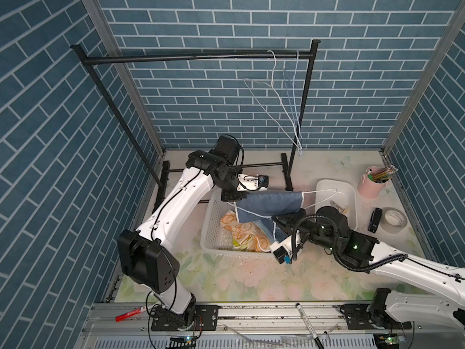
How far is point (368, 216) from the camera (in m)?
0.99
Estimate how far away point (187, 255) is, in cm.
88.8
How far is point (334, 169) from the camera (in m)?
1.16
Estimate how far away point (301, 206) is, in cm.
81.0
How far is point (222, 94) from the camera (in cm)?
100.0
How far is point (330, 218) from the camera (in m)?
0.56
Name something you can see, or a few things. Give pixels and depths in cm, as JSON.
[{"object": "black object beside tape", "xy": [376, 214], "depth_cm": 96.8}, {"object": "black clothes rack frame", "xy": [83, 54], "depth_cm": 60.7}, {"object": "bundle of coloured pencils", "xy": [384, 173], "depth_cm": 94.0}, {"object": "pink metal pen bucket", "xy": [370, 189], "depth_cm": 101.8}]
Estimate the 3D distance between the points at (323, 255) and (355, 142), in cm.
64.2
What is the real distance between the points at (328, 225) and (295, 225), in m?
0.11
